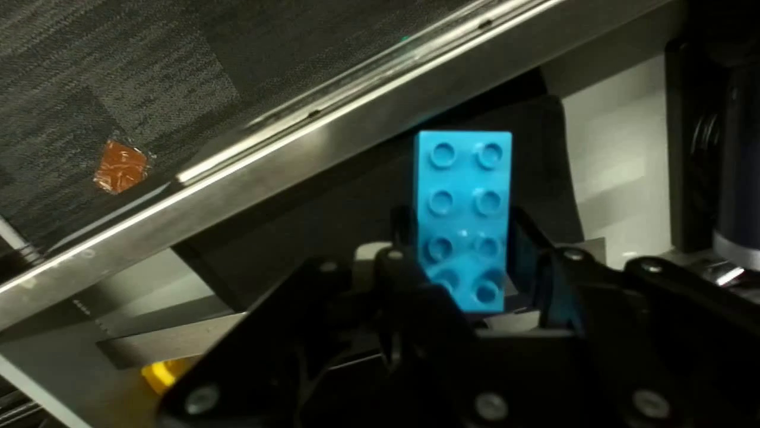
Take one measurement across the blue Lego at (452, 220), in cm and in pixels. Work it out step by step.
Actual size ≈ 3.3 cm
Edge pixels: (416, 219), (508, 222)
Apparent size = √((508 − 416)² + (222 − 219)²) = 92 px
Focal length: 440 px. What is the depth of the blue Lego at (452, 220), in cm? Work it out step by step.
Depth = focal length × actual size / apparent size = 440 × 3.3 / 92 = 15.8 cm
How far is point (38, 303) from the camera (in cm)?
21.1
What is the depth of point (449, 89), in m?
0.169
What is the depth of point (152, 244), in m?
0.200
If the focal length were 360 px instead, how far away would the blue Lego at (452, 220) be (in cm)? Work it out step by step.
Depth = focal length × actual size / apparent size = 360 × 3.3 / 92 = 12.9 cm
